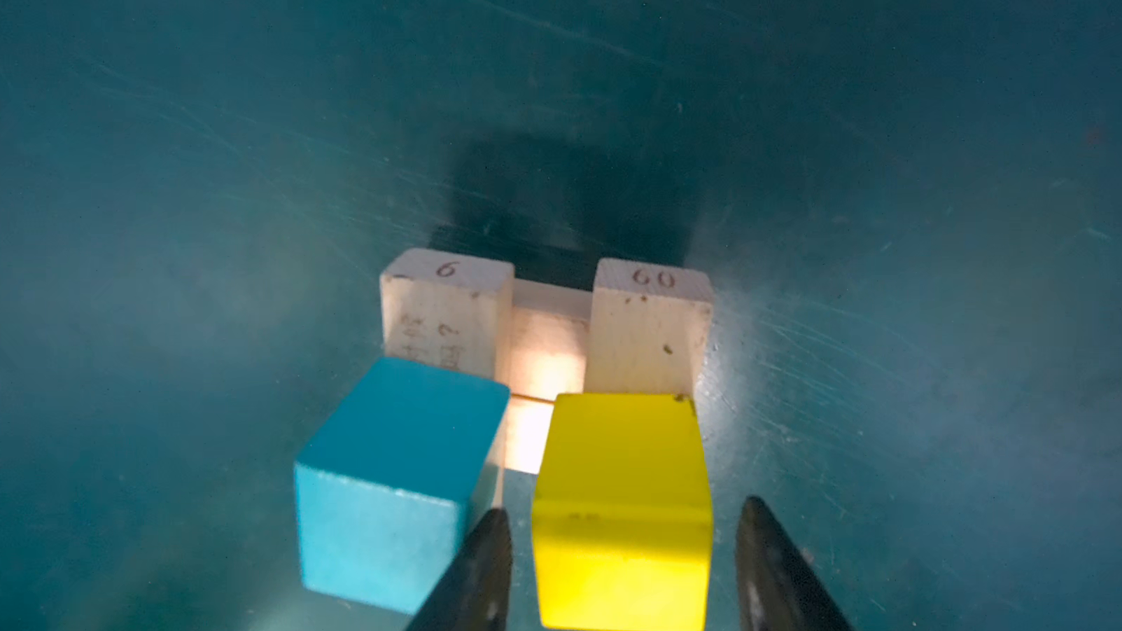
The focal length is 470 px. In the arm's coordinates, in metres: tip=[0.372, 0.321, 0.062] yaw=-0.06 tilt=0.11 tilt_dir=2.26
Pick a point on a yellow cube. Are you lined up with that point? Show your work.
Yellow cube: at (621, 552)
Where the gripper would land: (605, 529)
Offset right in the image ~ 0.004 m
Offset up in the image ~ 0.011 m (measured parallel to the ground, though from here the point appears below the landing spot)
Image right, in the arm's axes = (cos(yaw), sin(yaw)) = (cos(-0.06), sin(-0.06)) = (0.998, -0.060)
Image up, in the arm's axes = (-sin(yaw), cos(yaw)) = (0.060, 0.998)
Move = offset right * image right + offset up * image up = 0.004 * (0.998, -0.060) + 0.011 * (0.060, 0.998) = (0.005, 0.011) m
Target = tip + move = (0.372, 0.321) + (0.005, 0.011) = (0.377, 0.332) m
Distance to move = sqrt(0.005**2 + 0.011**2) = 0.012 m
Lined up (within 0.02 m)? 0.012 < 0.02, so yes
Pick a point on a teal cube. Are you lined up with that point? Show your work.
Teal cube: at (401, 479)
Where the gripper would land: (605, 529)
Offset right in the image ~ -0.033 m
Offset up in the image ~ 0.021 m
Image right, in the arm's axes = (cos(yaw), sin(yaw)) = (cos(-0.06), sin(-0.06)) = (0.998, -0.060)
Image up, in the arm's axes = (-sin(yaw), cos(yaw)) = (0.060, 0.998)
Move = offset right * image right + offset up * image up = -0.033 * (0.998, -0.060) + 0.021 * (0.060, 0.998) = (-0.032, 0.023) m
Target = tip + move = (0.372, 0.321) + (-0.032, 0.023) = (0.340, 0.344) m
Distance to move = sqrt((-0.032)**2 + 0.023**2) = 0.039 m
Lined up (within 0.02 m)? 0.039 >= 0.02, so no
